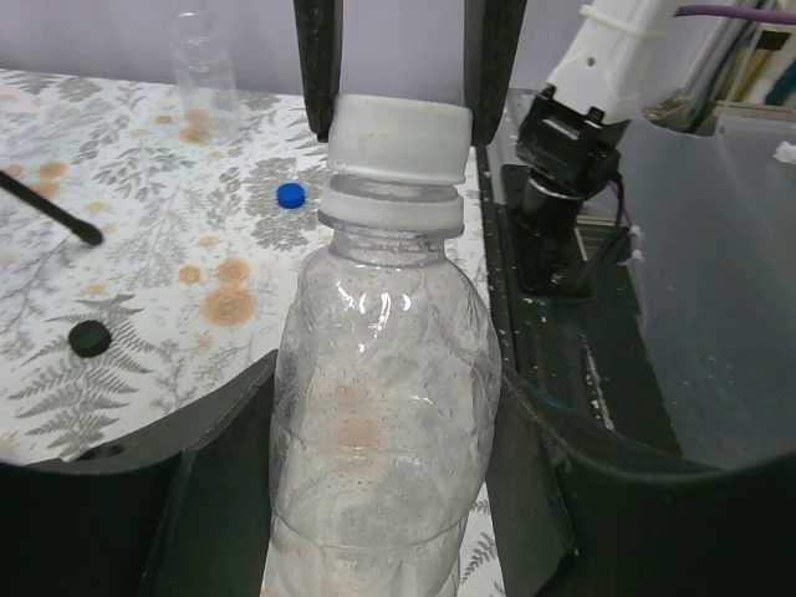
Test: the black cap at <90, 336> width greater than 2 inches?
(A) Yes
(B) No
B
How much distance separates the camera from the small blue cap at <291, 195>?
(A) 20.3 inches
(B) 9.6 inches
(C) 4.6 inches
A
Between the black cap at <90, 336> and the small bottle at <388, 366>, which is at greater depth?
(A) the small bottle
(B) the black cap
B
